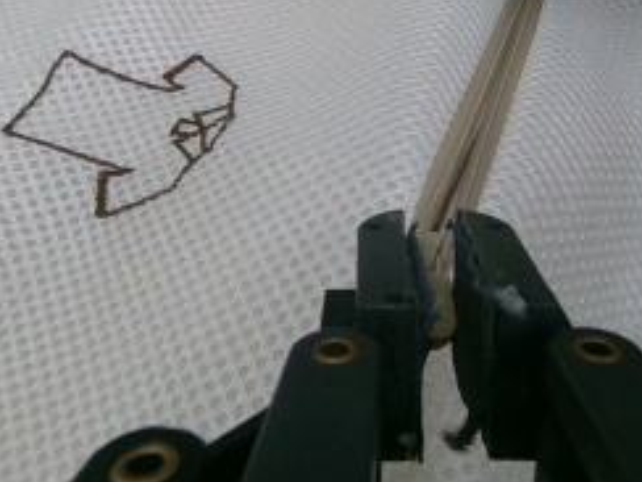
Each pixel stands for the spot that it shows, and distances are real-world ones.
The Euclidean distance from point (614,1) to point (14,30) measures 214 mm.
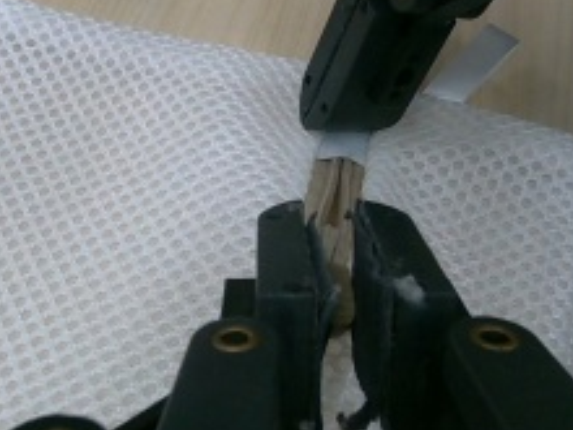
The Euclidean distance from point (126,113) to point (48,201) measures 32 mm.
